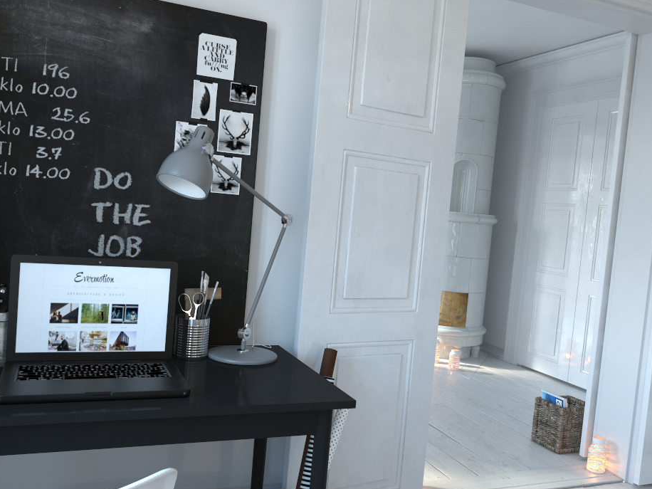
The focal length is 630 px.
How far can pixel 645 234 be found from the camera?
3219 mm

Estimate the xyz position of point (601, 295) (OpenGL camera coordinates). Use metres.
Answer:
(1.50, -0.28, -3.44)

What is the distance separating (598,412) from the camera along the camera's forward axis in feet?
11.3

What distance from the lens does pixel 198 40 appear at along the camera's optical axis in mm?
2163

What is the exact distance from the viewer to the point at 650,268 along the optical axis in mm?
3186

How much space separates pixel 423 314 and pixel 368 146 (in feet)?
2.39

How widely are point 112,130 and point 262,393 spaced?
102 cm

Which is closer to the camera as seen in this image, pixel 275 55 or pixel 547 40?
pixel 275 55

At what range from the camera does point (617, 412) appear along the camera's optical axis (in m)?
3.31

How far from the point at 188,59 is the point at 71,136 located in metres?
0.47

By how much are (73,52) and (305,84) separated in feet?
2.68

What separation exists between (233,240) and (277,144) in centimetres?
40

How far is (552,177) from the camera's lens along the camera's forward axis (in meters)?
5.48

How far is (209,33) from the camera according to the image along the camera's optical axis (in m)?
2.18

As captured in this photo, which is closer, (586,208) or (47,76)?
(47,76)

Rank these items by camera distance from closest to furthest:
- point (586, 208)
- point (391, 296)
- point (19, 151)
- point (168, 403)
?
point (168, 403)
point (19, 151)
point (391, 296)
point (586, 208)

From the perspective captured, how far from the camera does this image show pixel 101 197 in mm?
2080

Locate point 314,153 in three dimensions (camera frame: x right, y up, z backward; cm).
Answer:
(-4, 32, -223)

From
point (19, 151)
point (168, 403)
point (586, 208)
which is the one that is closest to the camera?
point (168, 403)

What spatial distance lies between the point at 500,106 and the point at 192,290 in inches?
196

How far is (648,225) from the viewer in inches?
126

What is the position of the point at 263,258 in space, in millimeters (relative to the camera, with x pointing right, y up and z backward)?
(-235, -54, -2379)

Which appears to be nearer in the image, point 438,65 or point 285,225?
point 285,225
